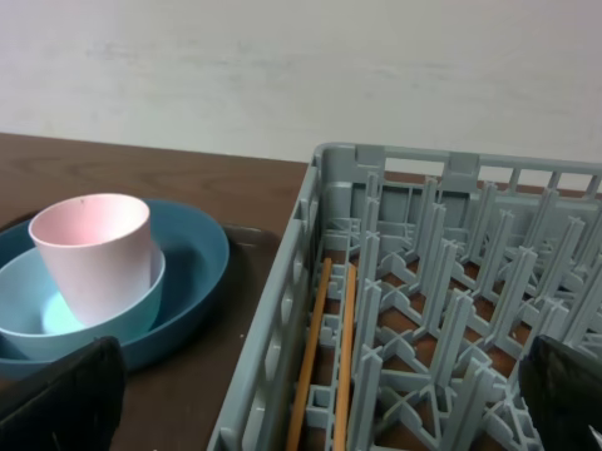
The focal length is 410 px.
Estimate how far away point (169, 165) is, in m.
0.594
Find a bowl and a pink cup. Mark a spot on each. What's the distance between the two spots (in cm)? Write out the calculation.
Bowl: pixel (26, 312), depth ≈ 29.1 cm
Pink cup: pixel (90, 231), depth ≈ 30.9 cm
Difference across the image ≈ 6.9 cm
Depth difference = 30.9 - 29.1 = 1.8 cm
Distance = sqrt(difference across the image^2 + depth difference^2) = sqrt(6.9^2 + 1.8^2) = 7.1 cm
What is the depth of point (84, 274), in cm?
27.0
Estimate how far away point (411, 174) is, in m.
0.599
